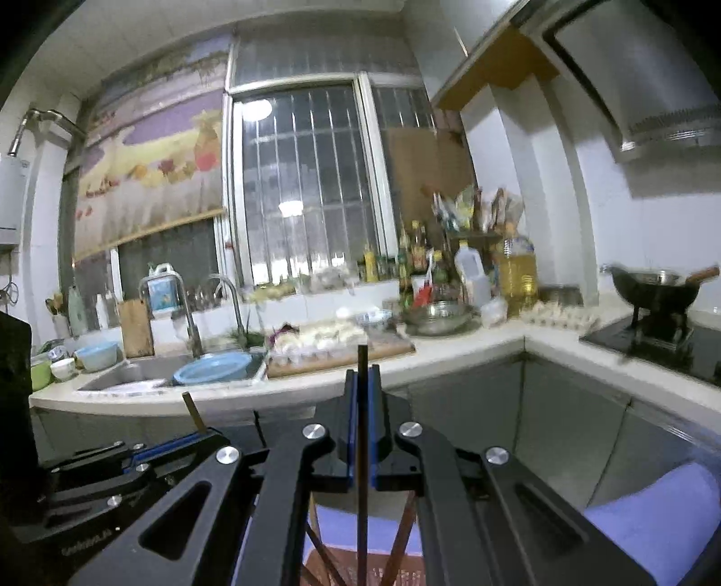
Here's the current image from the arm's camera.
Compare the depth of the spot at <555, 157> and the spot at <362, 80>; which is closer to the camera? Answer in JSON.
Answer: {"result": "spot at <555, 157>"}
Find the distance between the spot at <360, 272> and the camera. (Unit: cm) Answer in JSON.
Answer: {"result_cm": 121.1}
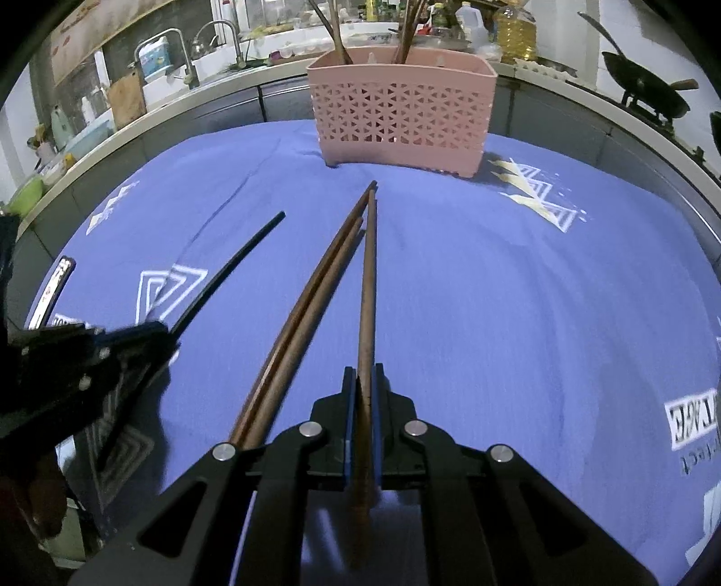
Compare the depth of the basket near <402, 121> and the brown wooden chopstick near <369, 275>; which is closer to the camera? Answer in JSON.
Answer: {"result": "brown wooden chopstick"}
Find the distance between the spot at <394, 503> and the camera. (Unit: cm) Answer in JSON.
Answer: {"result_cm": 9.6}
